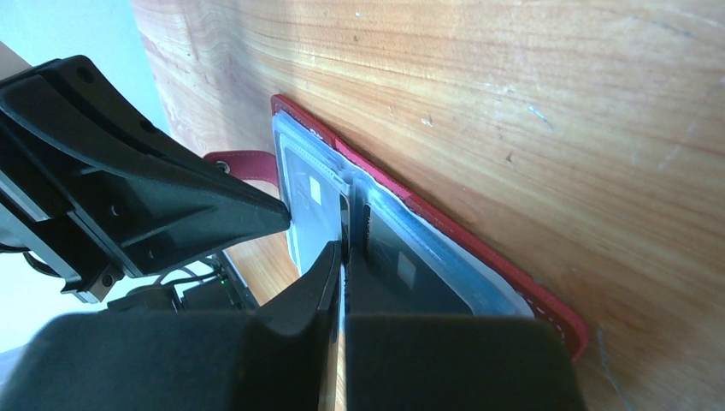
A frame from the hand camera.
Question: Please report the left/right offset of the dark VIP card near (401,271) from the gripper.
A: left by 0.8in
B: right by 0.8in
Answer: B

